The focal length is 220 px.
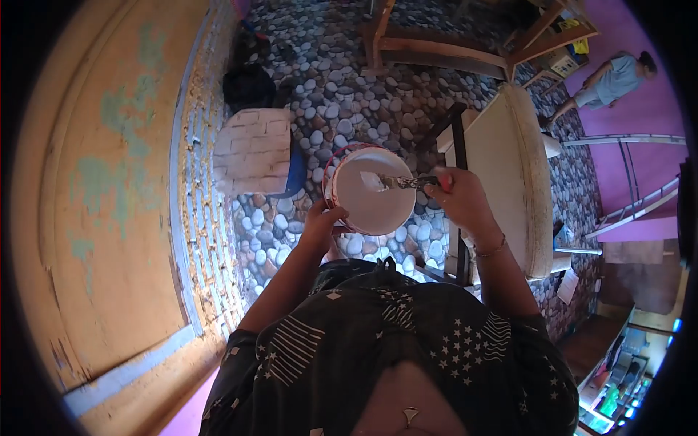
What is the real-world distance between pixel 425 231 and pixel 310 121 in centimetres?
89.4

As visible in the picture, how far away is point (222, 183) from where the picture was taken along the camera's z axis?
2.198 feet

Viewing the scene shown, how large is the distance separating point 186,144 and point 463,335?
1.059 m

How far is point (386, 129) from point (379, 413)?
1.261 meters

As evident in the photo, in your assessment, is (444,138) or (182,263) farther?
(444,138)

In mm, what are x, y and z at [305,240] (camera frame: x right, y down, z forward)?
(-83, 47, 385)

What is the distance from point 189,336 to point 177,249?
0.300 meters

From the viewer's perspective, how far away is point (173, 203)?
0.601 m

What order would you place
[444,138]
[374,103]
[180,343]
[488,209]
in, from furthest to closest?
[374,103]
[444,138]
[180,343]
[488,209]

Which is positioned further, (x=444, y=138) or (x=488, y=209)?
(x=444, y=138)

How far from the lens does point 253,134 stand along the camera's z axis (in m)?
0.701

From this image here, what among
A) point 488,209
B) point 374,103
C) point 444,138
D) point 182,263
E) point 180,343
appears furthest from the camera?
point 374,103

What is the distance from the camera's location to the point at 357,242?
1.178m

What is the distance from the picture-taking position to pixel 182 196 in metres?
0.665

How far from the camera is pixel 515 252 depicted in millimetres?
437

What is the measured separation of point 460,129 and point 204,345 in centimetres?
123.9

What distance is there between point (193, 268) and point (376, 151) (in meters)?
0.764

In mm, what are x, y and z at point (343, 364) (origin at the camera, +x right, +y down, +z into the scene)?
(-9, 145, 179)

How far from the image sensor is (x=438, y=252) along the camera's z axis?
1193 mm

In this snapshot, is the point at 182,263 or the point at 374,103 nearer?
the point at 182,263

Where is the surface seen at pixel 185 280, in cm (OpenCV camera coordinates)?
(-57.0, 22.7, 57.7)

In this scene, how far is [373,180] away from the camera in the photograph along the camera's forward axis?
1.548 ft

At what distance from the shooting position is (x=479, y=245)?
0.280m
